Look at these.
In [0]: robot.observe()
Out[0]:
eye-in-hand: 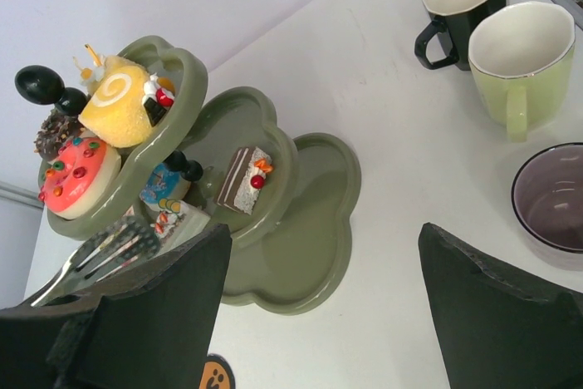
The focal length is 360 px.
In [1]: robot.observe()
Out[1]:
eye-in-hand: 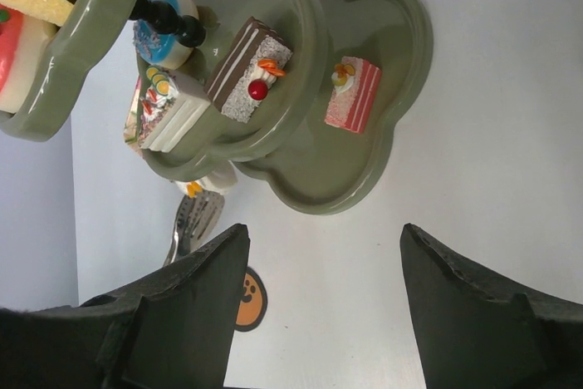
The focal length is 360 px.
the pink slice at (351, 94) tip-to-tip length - 6.4 cm
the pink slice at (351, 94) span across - 3.9 cm
